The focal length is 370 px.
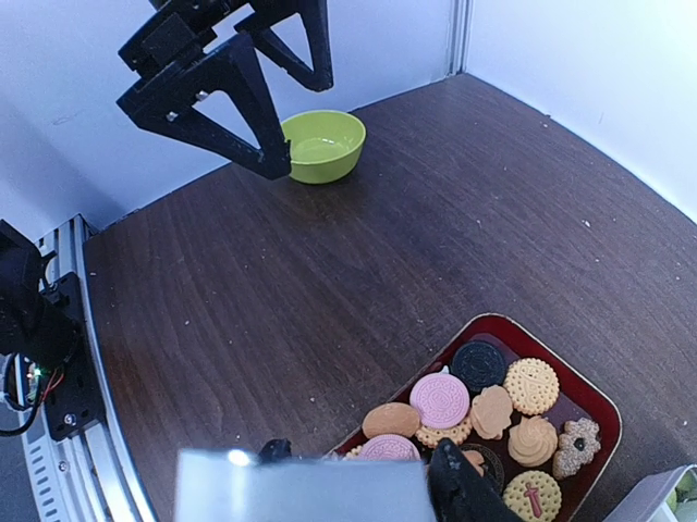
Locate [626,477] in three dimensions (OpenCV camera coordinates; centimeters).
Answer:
(22.7, 18.3, 21.0)

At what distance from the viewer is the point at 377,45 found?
537 millimetres

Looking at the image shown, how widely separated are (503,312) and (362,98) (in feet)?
1.458

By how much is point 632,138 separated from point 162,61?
60.1 centimetres

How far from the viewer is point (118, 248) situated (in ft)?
1.276

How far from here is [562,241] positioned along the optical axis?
364 mm

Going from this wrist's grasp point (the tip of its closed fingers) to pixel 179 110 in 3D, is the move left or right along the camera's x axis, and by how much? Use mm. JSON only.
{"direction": "left", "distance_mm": 77}

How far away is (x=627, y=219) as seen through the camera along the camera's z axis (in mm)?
383

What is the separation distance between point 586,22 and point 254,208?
548mm

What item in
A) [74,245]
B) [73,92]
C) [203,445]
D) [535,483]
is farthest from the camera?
[74,245]

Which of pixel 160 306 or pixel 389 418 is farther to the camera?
pixel 160 306

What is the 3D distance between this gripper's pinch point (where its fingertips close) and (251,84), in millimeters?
134

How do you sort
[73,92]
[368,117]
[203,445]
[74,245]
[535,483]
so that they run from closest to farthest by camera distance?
[535,483] < [203,445] < [73,92] < [74,245] < [368,117]

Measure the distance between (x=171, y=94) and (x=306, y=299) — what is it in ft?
0.773

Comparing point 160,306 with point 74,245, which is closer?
point 160,306

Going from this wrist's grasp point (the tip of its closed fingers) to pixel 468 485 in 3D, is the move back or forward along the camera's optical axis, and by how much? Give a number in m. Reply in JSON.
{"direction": "back", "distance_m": 0.027}

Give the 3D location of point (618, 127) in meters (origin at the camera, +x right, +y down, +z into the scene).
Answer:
(0.409, -0.203, 0.447)

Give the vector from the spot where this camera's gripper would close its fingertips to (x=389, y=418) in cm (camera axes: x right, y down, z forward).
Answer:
(2.3, 5.6, 14.7)

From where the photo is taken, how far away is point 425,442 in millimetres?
243

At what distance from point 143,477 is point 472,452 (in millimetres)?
261

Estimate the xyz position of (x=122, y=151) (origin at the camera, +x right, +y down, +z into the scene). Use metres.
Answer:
(-0.312, -0.144, 0.417)

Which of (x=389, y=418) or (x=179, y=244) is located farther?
(x=179, y=244)

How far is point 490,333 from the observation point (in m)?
0.295

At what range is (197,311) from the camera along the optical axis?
33.2 centimetres

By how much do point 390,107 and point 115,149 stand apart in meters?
0.408

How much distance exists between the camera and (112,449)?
0.246 metres

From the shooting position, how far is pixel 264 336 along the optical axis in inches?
12.40
